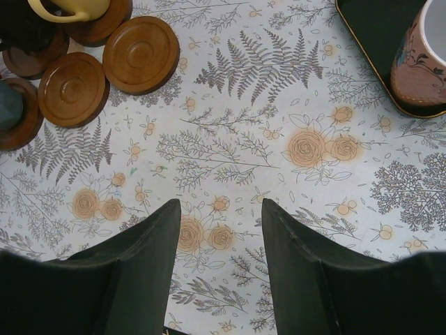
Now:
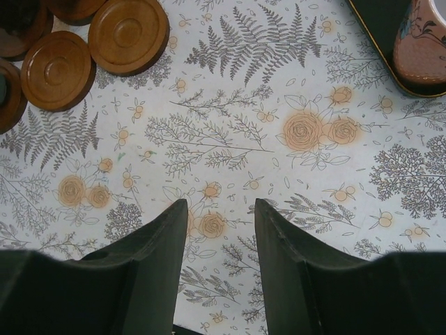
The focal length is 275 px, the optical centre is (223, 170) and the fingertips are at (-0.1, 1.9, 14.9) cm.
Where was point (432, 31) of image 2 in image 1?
[425, 62]
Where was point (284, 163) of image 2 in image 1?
[289, 178]
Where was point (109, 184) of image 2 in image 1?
[122, 198]
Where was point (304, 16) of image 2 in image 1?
[307, 40]
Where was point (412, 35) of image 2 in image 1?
[407, 64]
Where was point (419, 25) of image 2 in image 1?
[413, 56]
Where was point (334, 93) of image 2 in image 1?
[336, 113]
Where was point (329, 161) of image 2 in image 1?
[332, 177]
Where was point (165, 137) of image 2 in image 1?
[176, 153]
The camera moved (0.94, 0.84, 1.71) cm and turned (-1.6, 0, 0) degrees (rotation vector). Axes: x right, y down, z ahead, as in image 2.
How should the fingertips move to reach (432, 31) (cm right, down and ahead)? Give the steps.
In image 1: (425, 62)
Lens distortion: small
Corrected for the turn = (425, 62) rotated by (1.6, 0, 0) degrees = (427, 53)
Parallax in y = 53 - 31 = 22 px
Pixels from centre = 53 - 170 = -117 px
Depth = (focal length × move down - pixels from centre × move ahead) / parallax = (275 × 0.84 - (-117) × 1.71) / 22 = (231 - (-200.07)) / 22 = 431.07 / 22 = 19.6 cm
Right of the camera ≈ 15.1 cm
Down from the camera ≈ -10.1 cm
Offset = (right, down, depth) - fingertips = (15.1, -10.1, 19.6) - (-0.1, 1.9, 14.9) = (15.2, -12.0, 4.7) cm
If I closed now, would that point be between the fingertips? no
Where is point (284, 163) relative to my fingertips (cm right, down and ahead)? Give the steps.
In image 1: (289, 178)
Lens distortion: small
Corrected for the turn = (289, 178) rotated by (1.6, 0, 0) degrees = (289, 170)
Parallax in y = 170 - 163 = 7 px, too small to triangulate
Depth by eye ≈ 29.3 cm
Right of the camera = (x - centre x) × depth / focal length = (284 - 223) × 29.3 / 275 = 6.5 cm
Down from the camera = (y - centre y) × depth / focal length = (163 - 170) × 29.3 / 275 = -0.7 cm
Offset = (right, down, depth) - fingertips = (6.5, -0.7, 29.3) - (-0.1, 1.9, 14.9) = (6.6, -2.6, 14.4) cm
If I closed now, would that point be between the fingertips? no
